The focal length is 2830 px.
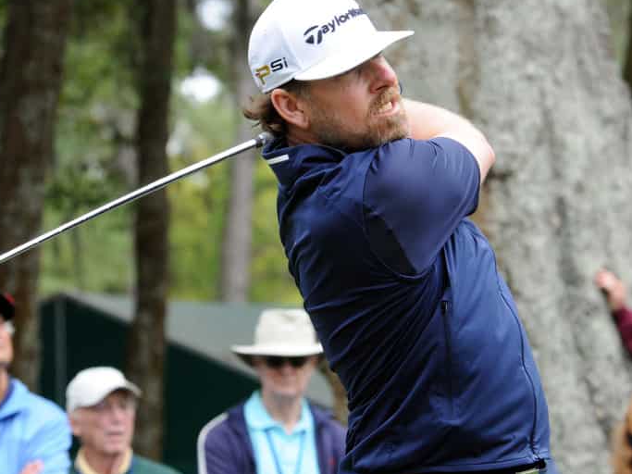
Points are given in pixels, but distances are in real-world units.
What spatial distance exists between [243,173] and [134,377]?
2258 cm

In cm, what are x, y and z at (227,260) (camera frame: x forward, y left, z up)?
(4814, 151, -40)

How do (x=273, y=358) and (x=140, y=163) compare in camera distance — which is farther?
(x=140, y=163)

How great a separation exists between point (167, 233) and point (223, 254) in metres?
20.6

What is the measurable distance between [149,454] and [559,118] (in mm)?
13803

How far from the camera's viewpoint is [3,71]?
66.8 ft

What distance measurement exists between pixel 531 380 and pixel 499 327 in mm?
200

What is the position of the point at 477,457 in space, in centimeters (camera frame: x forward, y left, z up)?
(624, -36, -49)

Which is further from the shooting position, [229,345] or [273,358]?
[229,345]

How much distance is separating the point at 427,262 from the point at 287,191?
0.49m

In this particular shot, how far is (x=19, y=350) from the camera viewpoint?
19.5m

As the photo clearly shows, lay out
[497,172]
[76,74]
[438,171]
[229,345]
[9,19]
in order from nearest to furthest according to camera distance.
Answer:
[438,171] < [497,172] < [9,19] < [229,345] < [76,74]

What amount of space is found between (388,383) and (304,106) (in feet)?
2.14

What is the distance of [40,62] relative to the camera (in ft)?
64.5

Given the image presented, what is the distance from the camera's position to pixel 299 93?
20.7 ft

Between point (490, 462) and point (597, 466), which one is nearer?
point (490, 462)

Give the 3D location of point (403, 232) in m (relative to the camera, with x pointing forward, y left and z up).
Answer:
(5.94, -0.18, 0.01)

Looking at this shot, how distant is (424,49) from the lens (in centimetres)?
1185

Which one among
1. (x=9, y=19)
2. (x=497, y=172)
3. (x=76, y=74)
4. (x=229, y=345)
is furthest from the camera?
(x=76, y=74)

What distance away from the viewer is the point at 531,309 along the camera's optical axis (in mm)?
11723

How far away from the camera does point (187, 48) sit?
34445mm

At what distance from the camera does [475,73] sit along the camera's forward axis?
11794 mm

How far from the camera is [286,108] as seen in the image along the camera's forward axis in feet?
20.9
